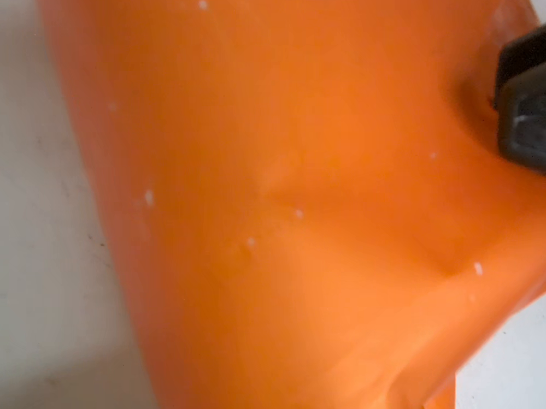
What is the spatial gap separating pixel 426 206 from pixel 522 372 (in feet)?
0.55

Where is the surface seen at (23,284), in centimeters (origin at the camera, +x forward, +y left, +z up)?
(11.0, 6.5, -2.1)

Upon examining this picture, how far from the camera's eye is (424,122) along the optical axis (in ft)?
0.24

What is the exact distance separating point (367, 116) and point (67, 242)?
0.09 m

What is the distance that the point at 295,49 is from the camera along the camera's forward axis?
65 millimetres

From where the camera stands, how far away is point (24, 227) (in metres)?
0.12

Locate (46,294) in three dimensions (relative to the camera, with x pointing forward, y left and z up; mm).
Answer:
(111, 61, -24)

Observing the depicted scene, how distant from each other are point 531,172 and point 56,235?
127 millimetres

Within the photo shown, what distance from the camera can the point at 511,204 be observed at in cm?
6.9

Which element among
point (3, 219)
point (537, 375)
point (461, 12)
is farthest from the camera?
point (537, 375)

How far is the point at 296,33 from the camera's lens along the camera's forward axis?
2.63 inches

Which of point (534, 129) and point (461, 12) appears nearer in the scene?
point (534, 129)

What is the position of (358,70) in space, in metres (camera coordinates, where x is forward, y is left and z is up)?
(0.070, -0.017, 0.023)

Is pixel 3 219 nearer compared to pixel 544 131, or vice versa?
pixel 544 131

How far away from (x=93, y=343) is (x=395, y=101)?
0.10 meters

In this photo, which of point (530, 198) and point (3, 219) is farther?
point (3, 219)

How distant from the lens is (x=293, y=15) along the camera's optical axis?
0.07 m

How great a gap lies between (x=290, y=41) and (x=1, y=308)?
0.322ft

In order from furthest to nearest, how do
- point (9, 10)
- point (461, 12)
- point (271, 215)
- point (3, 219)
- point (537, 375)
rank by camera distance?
point (537, 375)
point (9, 10)
point (3, 219)
point (461, 12)
point (271, 215)

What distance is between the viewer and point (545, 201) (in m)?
0.07

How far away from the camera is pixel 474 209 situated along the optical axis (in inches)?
2.58

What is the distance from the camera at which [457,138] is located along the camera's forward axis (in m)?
0.07

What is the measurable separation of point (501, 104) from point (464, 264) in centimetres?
3.4
